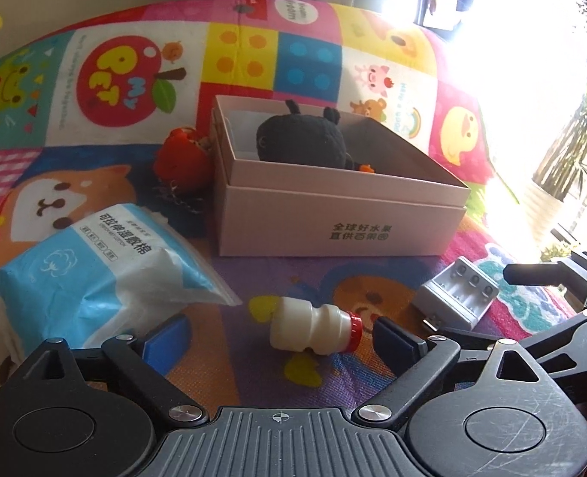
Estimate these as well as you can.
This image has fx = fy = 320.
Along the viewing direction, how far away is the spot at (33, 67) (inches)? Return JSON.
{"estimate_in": 10.9}
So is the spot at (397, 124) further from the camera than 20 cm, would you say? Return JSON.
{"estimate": true}
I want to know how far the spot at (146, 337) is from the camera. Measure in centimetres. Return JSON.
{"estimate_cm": 10.3}
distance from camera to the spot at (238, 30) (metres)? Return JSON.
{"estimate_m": 0.373}
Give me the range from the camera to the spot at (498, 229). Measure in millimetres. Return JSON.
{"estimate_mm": 467}
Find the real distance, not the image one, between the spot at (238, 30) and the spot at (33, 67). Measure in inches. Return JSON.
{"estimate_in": 11.5}
